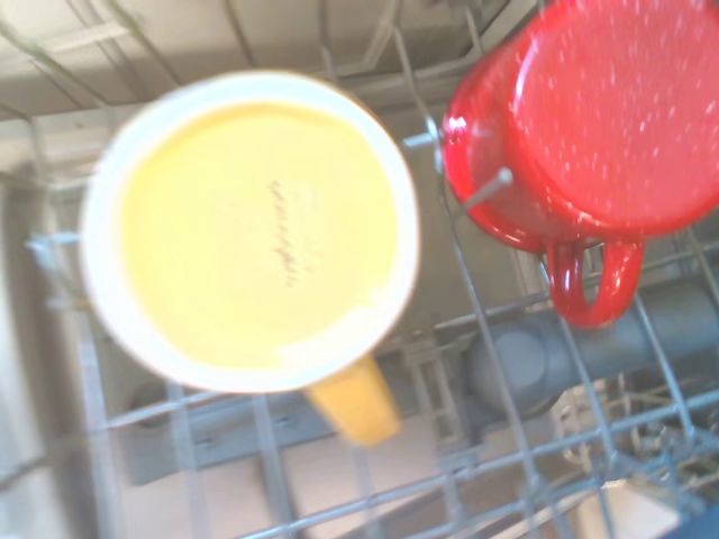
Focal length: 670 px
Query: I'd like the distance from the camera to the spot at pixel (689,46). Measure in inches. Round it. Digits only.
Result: 8
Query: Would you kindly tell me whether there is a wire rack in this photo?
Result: Yes, there is.
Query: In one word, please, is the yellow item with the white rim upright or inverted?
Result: Inverted
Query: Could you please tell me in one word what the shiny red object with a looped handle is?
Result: Mug
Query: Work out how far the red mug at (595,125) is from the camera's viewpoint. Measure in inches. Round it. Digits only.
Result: 8
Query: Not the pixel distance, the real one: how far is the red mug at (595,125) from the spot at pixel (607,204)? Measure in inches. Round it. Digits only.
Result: 1
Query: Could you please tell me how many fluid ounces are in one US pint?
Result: There are 16 US fluid ounces in one US pint.
